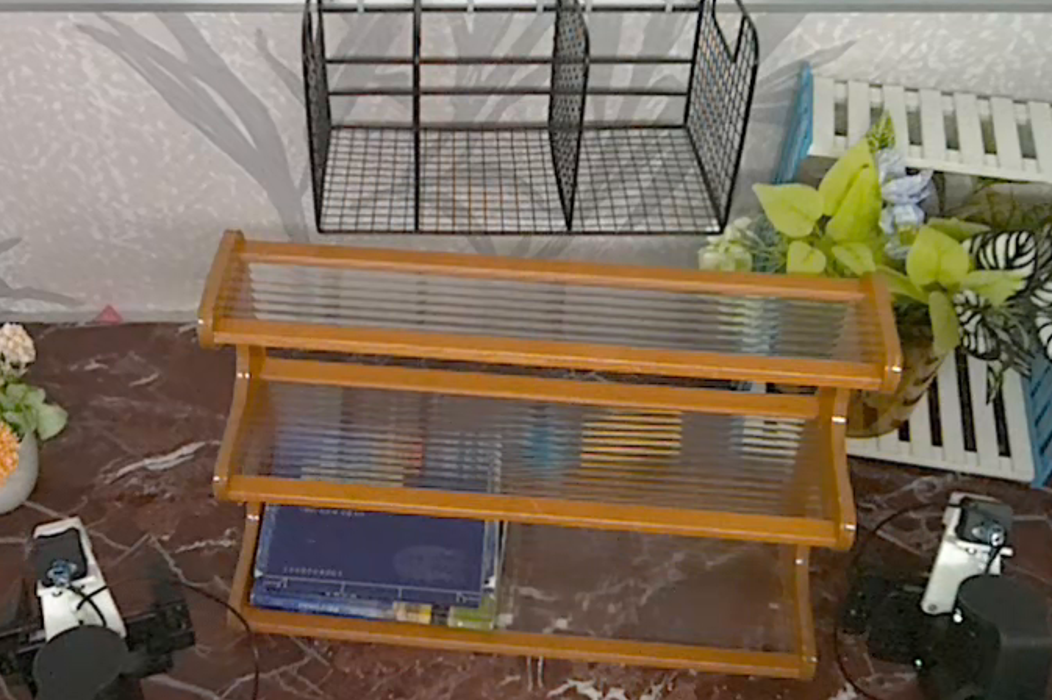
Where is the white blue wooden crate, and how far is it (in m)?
(1015, 417), 1.133 m
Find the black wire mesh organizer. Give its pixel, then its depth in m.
(496, 99), 1.073 m
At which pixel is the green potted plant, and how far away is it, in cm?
(865, 213), 94.3 cm
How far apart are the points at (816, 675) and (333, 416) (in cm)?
49.3
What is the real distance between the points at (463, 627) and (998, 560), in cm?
41.6
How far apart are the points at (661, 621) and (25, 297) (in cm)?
75.8
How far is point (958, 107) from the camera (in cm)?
102.4
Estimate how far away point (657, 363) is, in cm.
80.5
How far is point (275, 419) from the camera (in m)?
1.05
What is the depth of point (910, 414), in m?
1.13
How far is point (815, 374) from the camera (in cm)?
79.3
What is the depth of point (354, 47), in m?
1.03
